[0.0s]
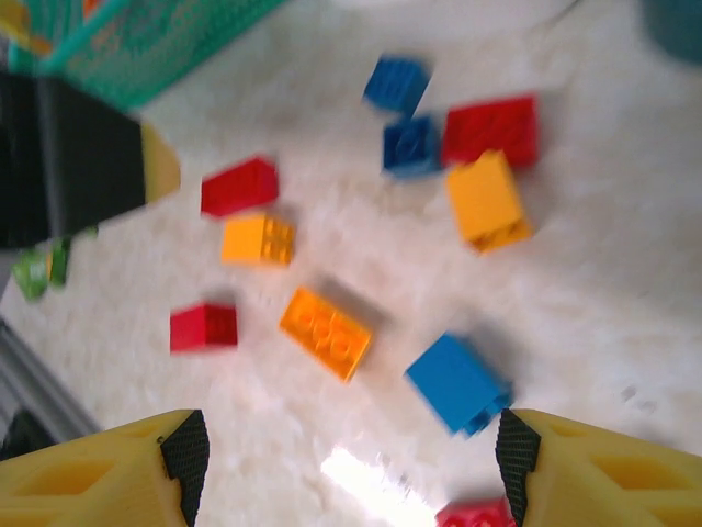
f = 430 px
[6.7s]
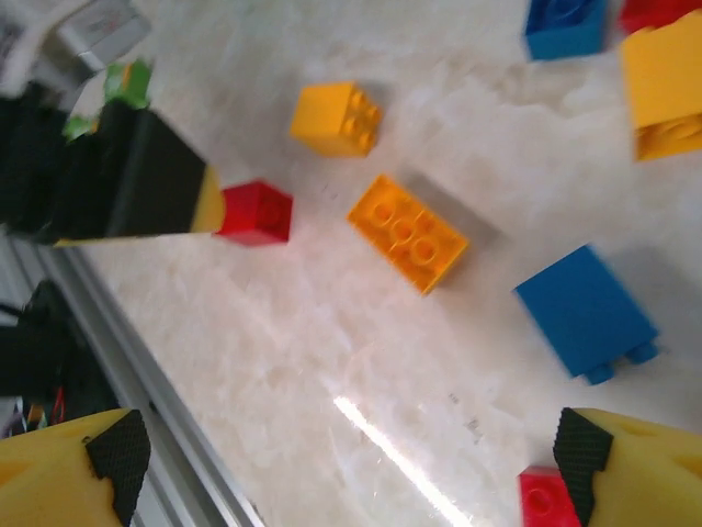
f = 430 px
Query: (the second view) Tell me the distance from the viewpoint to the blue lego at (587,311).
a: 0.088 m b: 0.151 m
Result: b
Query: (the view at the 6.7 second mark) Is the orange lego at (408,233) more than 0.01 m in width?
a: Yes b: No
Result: a
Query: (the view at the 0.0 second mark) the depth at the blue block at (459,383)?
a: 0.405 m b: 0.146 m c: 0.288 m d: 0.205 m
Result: d
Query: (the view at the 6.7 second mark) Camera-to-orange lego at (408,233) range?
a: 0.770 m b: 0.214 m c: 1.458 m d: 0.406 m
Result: b
